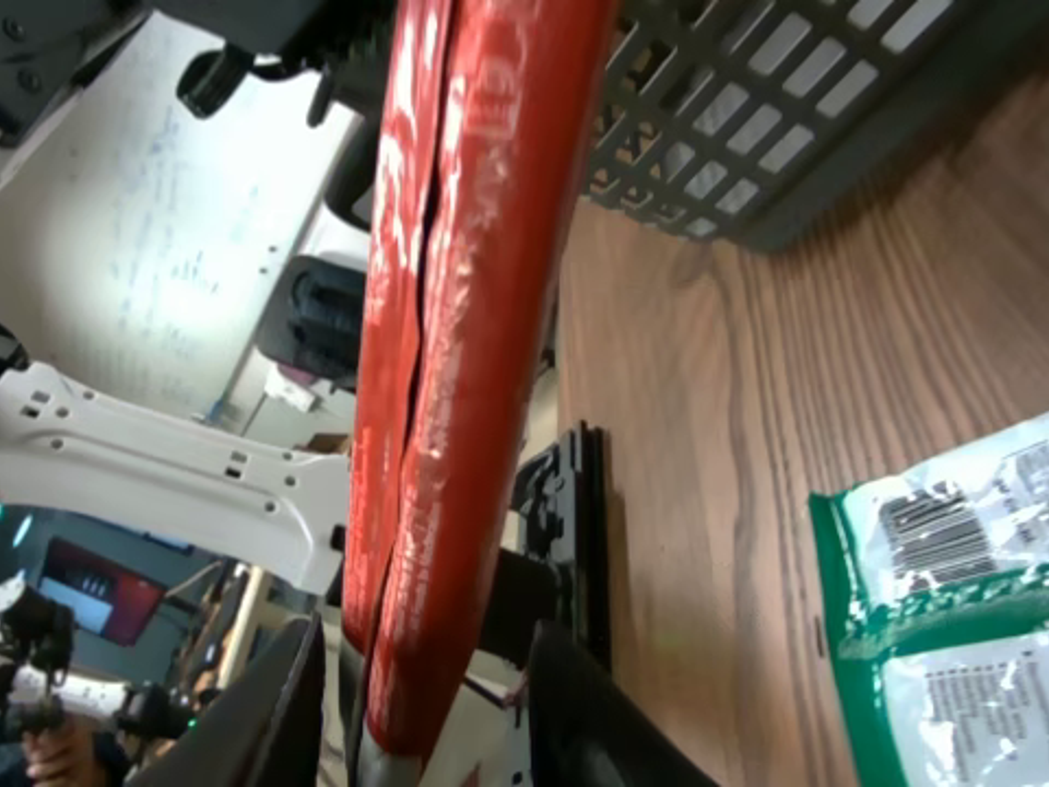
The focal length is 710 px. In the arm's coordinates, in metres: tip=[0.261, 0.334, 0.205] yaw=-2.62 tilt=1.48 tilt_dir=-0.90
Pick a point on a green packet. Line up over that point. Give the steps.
Green packet: pixel (973, 547)
Where the gripper would land: right of the image
Gap right in the image ≈ 0.013 m (as if seen from straight overhead; perspective puts the point's pixel left of the landing spot)
Gap up in the image ≈ 0.107 m
Image right, in the arm's axes = (cos(yaw), sin(yaw)) = (cos(-2.62), sin(-2.62)) = (-0.867, -0.498)
Image up, in the arm's axes = (-sin(yaw), cos(yaw)) = (0.498, -0.867)
Move = gap right × image right + gap up × image up = 0.013 × (-0.867, -0.498) + 0.107 × (0.498, -0.867) = (0.042, -0.099) m
Goal = tip + move = (0.261, 0.334) + (0.042, -0.099) = (0.303, 0.235) m
Distance to move = √(0.042² + (-0.099)²) = 0.108 m
Lined up before moving (within 0.02 m)? 0.108 ≥ 0.02, so no
